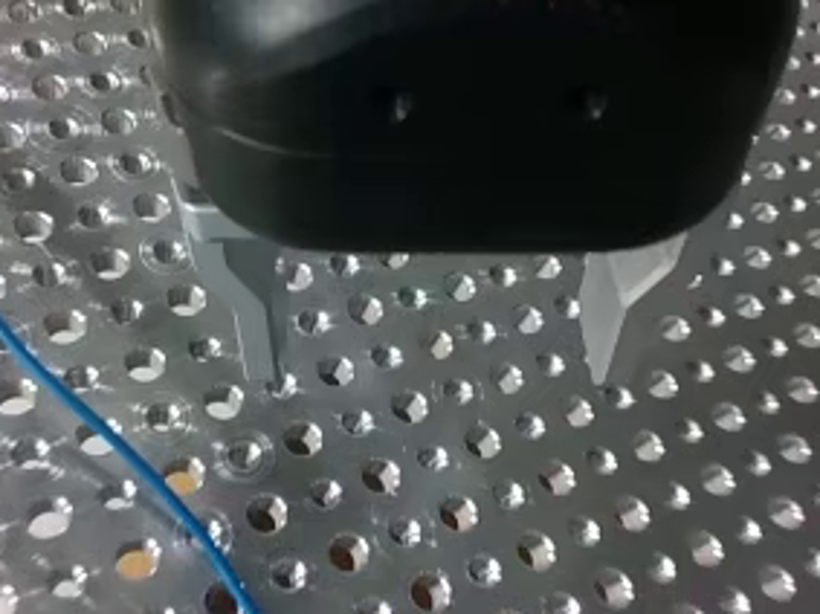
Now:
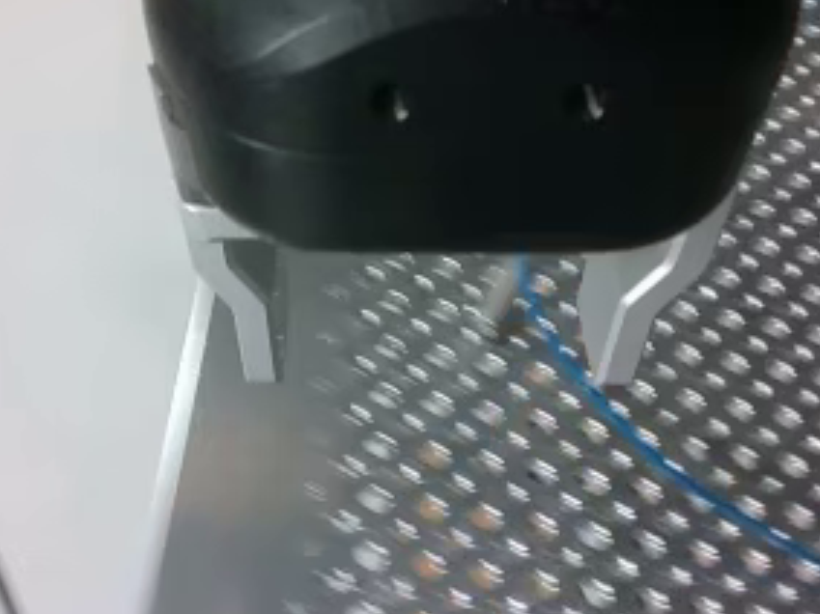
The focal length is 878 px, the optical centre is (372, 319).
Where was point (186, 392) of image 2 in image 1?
out of view
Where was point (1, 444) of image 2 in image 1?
out of view
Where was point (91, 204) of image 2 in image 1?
out of view
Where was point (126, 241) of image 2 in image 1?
out of view
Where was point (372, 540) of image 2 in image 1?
out of view
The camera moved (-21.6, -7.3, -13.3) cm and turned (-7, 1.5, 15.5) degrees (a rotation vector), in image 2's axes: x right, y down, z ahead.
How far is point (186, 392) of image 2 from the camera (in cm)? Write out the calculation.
Same point in image 1: out of view, so can't triangulate
Estimated depth ≈ 32.2 cm
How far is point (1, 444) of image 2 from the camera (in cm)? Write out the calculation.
Same point in image 1: out of view, so can't triangulate
Estimated depth ≈ 30.6 cm
